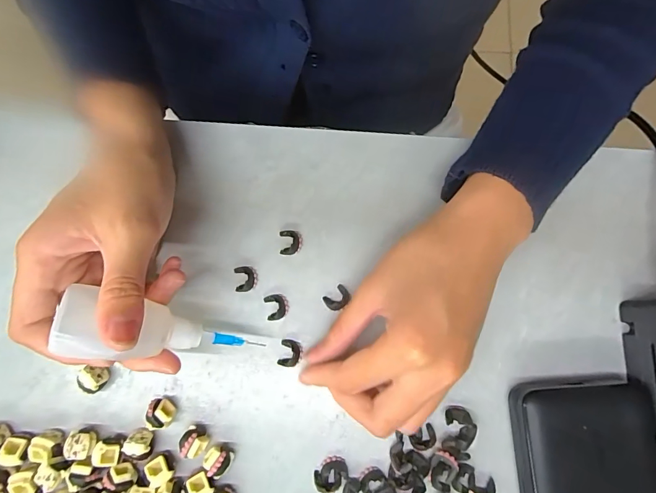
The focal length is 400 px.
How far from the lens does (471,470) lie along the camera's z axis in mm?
238

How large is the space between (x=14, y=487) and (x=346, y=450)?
187 mm

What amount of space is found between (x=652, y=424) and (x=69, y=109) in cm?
70.3

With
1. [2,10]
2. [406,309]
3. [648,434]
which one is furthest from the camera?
[2,10]

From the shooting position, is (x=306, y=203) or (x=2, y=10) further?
(x=2, y=10)

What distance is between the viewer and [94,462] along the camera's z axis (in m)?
0.23

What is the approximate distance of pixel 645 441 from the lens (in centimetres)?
22.4

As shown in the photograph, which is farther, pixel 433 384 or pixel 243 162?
pixel 243 162

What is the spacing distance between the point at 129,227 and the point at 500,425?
0.24 meters

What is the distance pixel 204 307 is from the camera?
253 mm

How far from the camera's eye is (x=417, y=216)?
0.27 metres

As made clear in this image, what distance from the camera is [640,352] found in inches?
9.51

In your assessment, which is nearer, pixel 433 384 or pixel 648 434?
pixel 433 384

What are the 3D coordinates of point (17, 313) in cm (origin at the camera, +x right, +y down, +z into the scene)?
(-14.7, 3.2, 19.1)

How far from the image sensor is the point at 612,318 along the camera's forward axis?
259mm

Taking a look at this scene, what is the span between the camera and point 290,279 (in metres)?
0.26

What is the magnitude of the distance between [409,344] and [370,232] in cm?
9.8

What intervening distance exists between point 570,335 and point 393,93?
225 millimetres

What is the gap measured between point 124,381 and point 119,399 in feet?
0.03

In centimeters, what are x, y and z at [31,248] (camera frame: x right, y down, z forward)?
(-14.1, 0.1, 19.2)

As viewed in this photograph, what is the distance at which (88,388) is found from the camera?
235 mm

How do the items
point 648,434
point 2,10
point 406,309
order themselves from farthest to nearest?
point 2,10 > point 648,434 > point 406,309

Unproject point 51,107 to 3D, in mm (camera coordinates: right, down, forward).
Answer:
(-370, -186, 543)
